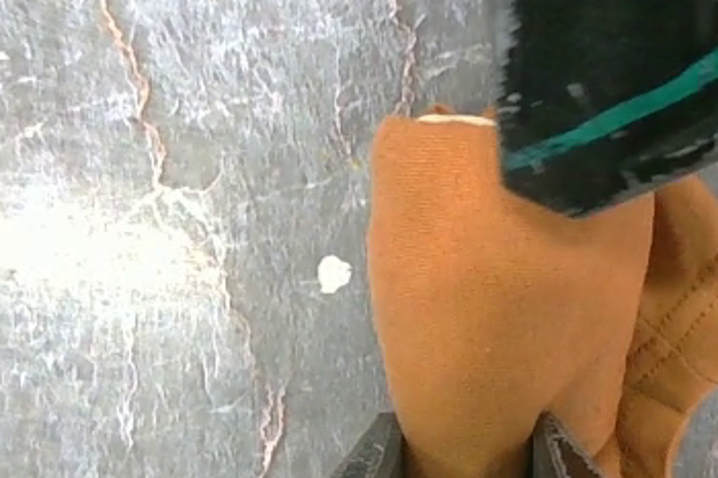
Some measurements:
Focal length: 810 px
In which direction and by how much should the end effector translate sideways to align with the brown fabric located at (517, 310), in mm? -> 8 to the right
